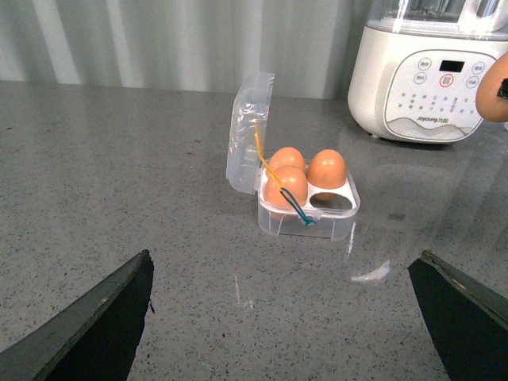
The box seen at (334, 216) sits 20.3cm from the gripper's fingertips.
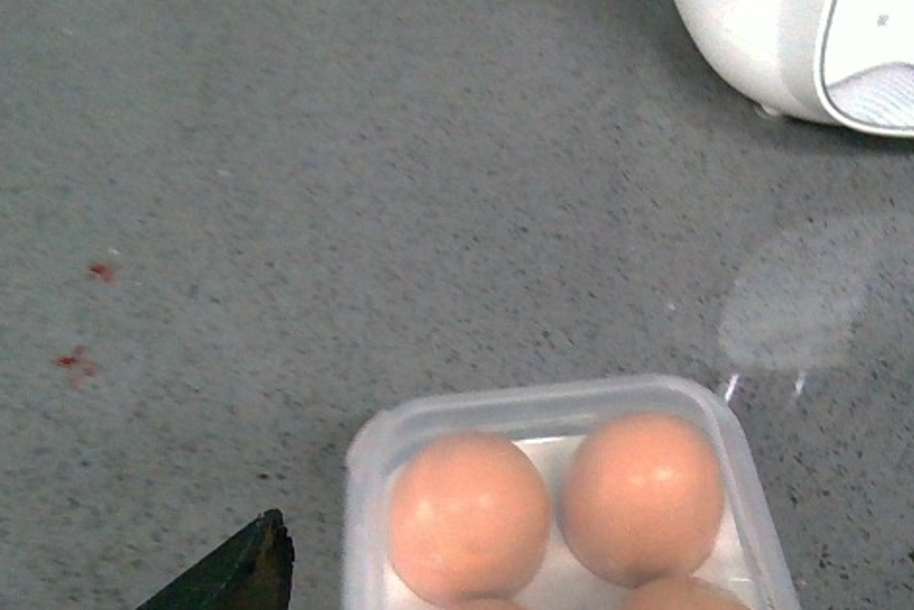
The white kitchen appliance sits 27.2cm from the gripper's fingertips.
